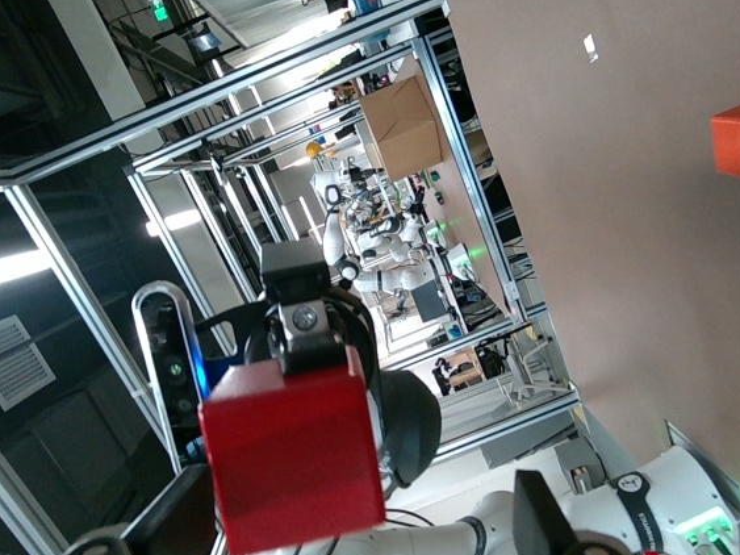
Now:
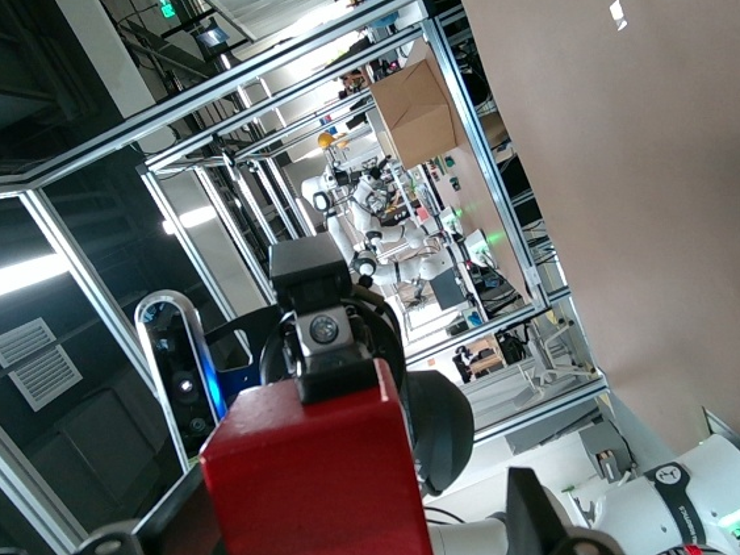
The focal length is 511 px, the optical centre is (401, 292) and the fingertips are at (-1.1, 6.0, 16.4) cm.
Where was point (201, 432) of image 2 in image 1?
[187, 413]
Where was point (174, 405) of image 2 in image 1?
[163, 387]
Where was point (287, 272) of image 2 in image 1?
[275, 269]
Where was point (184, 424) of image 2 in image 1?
[172, 404]
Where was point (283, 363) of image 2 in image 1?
[266, 349]
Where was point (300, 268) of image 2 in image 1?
[287, 266]
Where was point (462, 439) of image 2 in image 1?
[429, 433]
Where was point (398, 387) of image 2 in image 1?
[367, 374]
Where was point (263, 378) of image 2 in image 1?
[247, 362]
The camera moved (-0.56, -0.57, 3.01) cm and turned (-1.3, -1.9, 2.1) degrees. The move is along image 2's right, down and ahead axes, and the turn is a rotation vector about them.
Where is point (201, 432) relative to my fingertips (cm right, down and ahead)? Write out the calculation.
Match in image 1: (187, 413)
Lens distortion: small
With the camera's turn undone = (187, 413) rotated by (1.3, 1.9, -2.1) degrees = (212, 407)
Parallax in y = 407 − 432 = -25 px
Pixels from centre = 407 − 292 = 115 px
Depth = (focal length × move down − pixels from centre × move ahead) / parallax = (511 × (-0.57) − 115 × 3.01) / (-25) = (-291.27 − 346.15) / (-25) = -637.42 / (-25) = 25.5 cm
Right of the camera = (x − centre x) × depth / focal length = (201 − 401) × 25.5 / 511 = -10.0 cm
Down from the camera = (y − centre y) × depth / focal length = (432 − 292) × 25.5 / 511 = 7.0 cm
Offset = (right, down, depth) − fingertips = (-10.0, 7.0, 25.5) − (-1.1, 6.0, 16.4) = (-8.9, 1.0, 9.1) cm
Between the fingers? no
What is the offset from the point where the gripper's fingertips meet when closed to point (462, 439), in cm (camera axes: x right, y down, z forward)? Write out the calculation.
Match in image 1: (429, 433)
Lens distortion: small
With the camera's turn undone = (429, 433) rotated by (1.3, 1.9, -2.1) degrees = (451, 420)
Parallax in y = 420 − 439 = -19 px
Pixels from centre = 420 − 292 = 128 px
Depth = (focal length × move down − pixels from centre × move ahead) / parallax = (511 × (-0.57) − 128 × 3.01) / (-19) = (-291.27 − 385.28) / (-19) = -676.55 / (-19) = 35.6 cm
Right of the camera = (x − centre x) × depth / focal length = (462 − 401) × 35.6 / 511 = 4.2 cm
Down from the camera = (y − centre y) × depth / focal length = (439 − 292) × 35.6 / 511 = 10.2 cm
Offset = (right, down, depth) − fingertips = (4.2, 10.2, 35.6) − (-1.1, 6.0, 16.4) = (5.3, 4.2, 19.2) cm
Between the fingers? no
